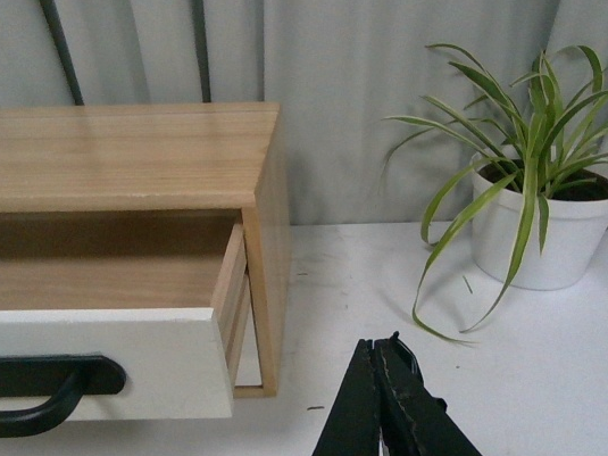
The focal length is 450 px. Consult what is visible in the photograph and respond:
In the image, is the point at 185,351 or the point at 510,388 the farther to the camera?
the point at 510,388

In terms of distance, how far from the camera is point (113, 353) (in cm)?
23.3

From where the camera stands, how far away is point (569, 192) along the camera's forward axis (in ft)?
1.79

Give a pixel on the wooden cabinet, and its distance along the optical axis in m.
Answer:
(125, 156), 0.391 m

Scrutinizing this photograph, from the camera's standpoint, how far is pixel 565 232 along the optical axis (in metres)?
0.49

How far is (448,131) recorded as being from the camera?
549 mm

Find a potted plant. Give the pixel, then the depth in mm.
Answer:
(539,224), 474 mm

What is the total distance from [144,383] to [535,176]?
16.58 inches

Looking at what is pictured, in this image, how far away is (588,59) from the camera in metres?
0.55

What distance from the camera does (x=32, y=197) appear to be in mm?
319

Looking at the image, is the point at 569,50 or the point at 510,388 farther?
the point at 569,50

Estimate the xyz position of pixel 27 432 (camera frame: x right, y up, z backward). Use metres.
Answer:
(-0.131, -0.097, -0.213)

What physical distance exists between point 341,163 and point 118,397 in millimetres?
469

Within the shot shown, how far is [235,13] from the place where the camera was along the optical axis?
20.81 inches

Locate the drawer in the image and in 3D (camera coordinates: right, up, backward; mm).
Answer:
[91,345], at (-108, -60, -231)

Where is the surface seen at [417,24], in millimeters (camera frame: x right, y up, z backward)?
(137, 245, -549)

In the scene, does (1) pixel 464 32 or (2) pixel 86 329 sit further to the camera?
(1) pixel 464 32

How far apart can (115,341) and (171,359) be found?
0.03m

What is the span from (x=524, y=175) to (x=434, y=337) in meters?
0.20

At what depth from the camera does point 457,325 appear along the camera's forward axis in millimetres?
500
